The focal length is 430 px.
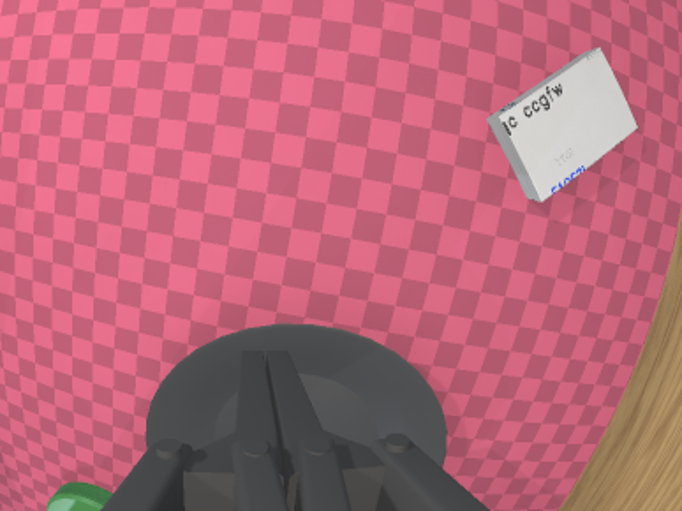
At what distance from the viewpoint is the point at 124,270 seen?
0.237m

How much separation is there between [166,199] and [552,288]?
23.8cm

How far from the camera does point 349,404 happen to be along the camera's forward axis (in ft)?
0.848

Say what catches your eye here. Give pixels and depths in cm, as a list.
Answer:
- box (563, 124): 21.0 cm

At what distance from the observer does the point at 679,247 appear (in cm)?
50.4

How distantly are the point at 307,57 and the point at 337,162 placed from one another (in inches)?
2.33

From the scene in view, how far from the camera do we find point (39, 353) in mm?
249

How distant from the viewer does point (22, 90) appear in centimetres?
20.6

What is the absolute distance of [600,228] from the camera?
9.64 inches

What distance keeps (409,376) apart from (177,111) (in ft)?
0.639

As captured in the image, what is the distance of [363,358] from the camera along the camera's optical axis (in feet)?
0.776

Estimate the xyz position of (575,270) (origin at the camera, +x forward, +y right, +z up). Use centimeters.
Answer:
(25.0, 15.0, -1.0)

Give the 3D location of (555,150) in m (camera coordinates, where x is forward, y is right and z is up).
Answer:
(0.213, 0.119, 0.053)

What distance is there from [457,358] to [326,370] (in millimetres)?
81

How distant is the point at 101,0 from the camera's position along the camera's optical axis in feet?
0.650
